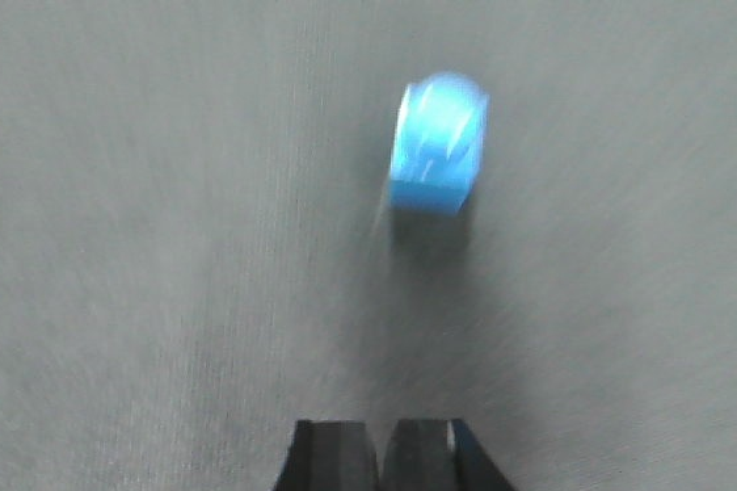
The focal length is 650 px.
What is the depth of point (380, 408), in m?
0.264
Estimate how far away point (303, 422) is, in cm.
12.1
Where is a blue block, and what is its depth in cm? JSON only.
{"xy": [439, 131], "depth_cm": 23.5}
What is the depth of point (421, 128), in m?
0.237
